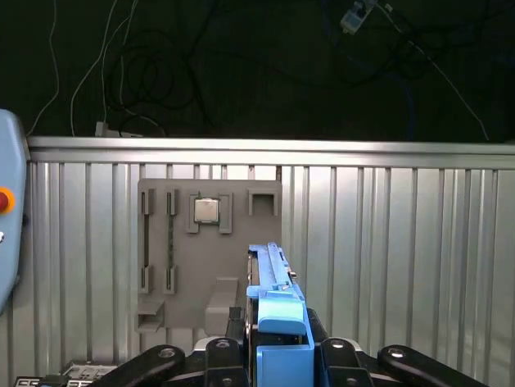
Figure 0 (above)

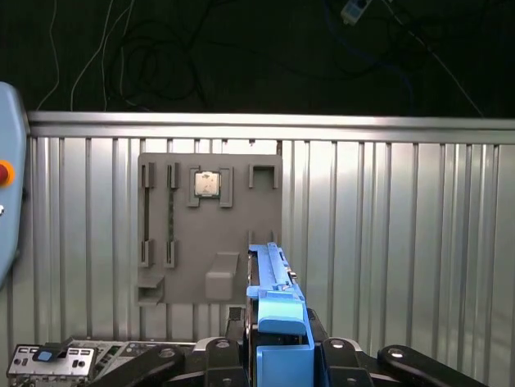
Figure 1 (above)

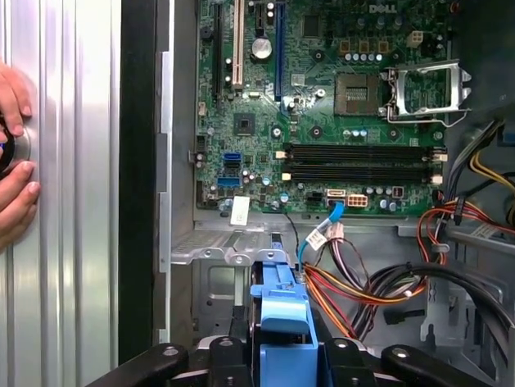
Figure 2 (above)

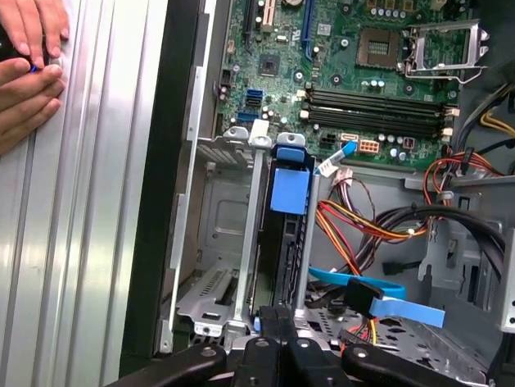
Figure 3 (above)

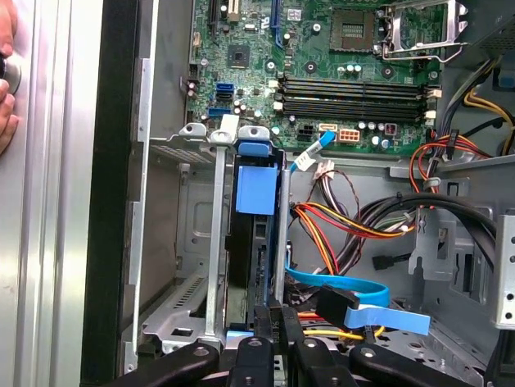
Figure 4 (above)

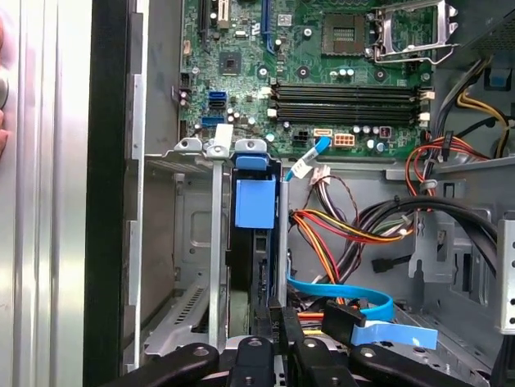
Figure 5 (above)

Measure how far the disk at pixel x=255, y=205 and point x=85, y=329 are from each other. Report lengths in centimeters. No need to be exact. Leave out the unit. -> 11
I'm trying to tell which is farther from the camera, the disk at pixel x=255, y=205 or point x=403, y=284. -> point x=403, y=284
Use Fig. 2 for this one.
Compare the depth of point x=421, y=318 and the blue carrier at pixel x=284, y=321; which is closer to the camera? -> blue carrier at pixel x=284, y=321
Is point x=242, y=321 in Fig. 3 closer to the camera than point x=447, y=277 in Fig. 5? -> Yes.
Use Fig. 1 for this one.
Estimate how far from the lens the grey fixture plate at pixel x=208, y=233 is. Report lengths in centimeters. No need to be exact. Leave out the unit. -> 47
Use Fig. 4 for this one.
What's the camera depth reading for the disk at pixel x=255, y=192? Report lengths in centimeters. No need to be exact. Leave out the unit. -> 18
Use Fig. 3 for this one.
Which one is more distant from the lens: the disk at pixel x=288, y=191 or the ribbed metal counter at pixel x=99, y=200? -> ribbed metal counter
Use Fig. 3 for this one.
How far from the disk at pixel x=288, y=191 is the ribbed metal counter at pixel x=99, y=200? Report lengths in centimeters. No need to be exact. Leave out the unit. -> 26
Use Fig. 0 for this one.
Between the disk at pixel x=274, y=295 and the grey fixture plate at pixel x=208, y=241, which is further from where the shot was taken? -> grey fixture plate
